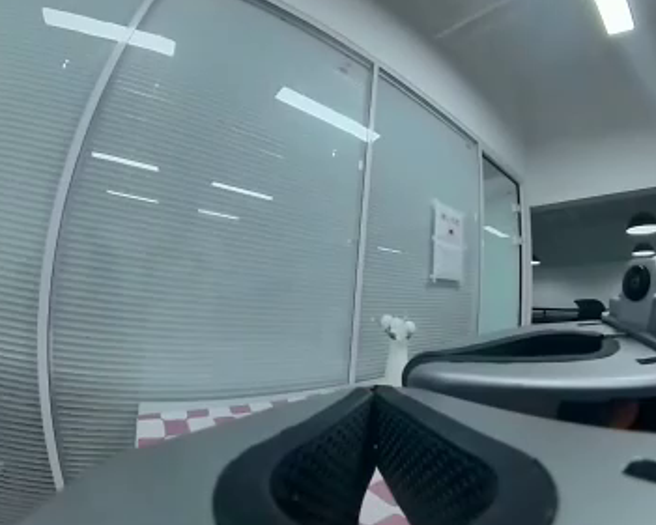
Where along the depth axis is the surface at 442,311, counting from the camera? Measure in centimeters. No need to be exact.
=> approx. 151 cm
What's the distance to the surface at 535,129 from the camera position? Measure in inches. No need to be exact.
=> approx. 90 in
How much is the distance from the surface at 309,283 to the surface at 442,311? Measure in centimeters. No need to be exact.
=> approx. 86 cm
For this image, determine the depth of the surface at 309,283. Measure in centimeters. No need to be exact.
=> approx. 108 cm
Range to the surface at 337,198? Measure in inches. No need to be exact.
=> approx. 46 in
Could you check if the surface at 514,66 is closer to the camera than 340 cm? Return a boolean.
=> true
